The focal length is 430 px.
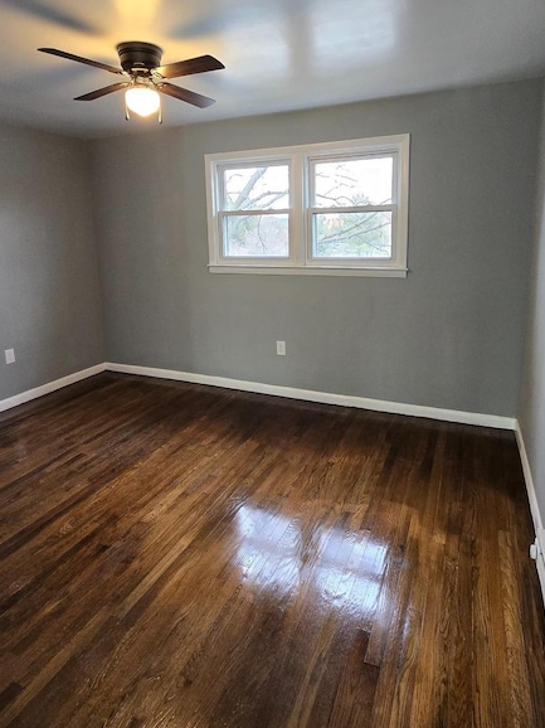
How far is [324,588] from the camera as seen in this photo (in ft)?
6.41

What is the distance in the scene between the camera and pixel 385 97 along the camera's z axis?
2817mm

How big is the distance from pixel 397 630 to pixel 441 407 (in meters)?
1.90

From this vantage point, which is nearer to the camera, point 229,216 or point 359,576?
point 359,576

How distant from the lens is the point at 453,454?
2.91 meters

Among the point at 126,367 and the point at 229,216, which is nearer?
the point at 229,216

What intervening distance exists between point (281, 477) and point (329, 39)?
2421 millimetres

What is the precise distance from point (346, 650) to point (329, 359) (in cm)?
220

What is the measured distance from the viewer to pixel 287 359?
3.78m

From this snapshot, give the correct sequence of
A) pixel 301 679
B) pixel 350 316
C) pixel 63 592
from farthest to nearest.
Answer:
1. pixel 350 316
2. pixel 63 592
3. pixel 301 679

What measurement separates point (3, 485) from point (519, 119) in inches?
156

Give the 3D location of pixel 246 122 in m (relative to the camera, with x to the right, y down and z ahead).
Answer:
(-0.22, -2.03, 3.29)

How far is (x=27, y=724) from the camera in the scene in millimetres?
1500

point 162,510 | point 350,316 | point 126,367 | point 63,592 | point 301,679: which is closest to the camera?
point 301,679

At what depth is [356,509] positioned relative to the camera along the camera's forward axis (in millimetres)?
2424

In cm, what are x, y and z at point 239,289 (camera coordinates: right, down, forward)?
(-29, -71, 379)

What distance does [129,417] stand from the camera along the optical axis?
11.8 feet

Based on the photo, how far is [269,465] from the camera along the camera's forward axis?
2.85 m

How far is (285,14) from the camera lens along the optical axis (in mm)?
1632

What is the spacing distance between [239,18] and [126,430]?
2.81 m

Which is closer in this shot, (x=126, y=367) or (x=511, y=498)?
(x=511, y=498)

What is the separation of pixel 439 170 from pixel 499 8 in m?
1.27

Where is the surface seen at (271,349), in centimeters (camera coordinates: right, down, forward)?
(-1, -17, 383)
